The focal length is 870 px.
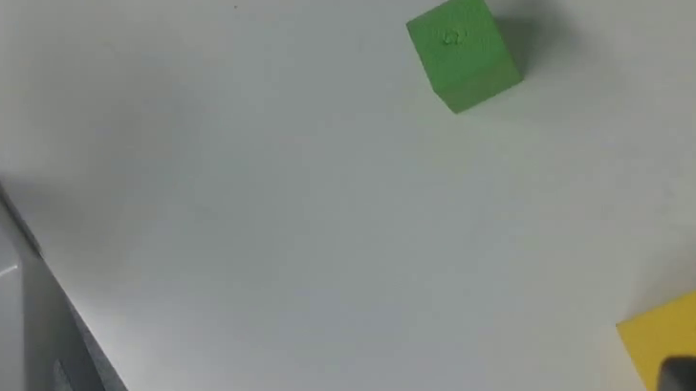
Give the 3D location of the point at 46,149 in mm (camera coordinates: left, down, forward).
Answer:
(164, -25, 479)

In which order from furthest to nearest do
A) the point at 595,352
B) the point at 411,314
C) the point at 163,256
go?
1. the point at 163,256
2. the point at 411,314
3. the point at 595,352

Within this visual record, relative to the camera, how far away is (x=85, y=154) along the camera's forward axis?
1.539ft

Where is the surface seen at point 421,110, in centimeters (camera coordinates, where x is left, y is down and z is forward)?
(-3.4, -4.0, 40.2)

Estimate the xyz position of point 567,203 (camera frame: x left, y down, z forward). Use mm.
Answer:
(-94, 3, 369)

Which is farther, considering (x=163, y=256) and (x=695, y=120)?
(x=163, y=256)

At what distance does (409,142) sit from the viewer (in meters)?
0.401

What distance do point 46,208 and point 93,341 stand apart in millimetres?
90

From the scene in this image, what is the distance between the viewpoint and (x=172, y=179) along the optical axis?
44.6cm

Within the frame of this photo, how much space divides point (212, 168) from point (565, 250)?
0.180 m

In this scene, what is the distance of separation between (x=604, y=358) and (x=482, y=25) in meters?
0.147

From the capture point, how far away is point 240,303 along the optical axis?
418 mm

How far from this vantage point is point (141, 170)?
17.87 inches

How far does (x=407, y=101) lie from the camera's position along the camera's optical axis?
40.5 centimetres

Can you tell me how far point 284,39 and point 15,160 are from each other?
170mm

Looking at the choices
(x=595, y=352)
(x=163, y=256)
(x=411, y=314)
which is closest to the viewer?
(x=595, y=352)

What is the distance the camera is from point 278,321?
409mm

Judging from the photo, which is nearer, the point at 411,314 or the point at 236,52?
the point at 411,314

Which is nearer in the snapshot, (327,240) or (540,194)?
(540,194)

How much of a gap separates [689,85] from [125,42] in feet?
0.943

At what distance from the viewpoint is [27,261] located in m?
0.473

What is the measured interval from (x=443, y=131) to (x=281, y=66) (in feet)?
0.303

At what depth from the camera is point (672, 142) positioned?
35.7 cm
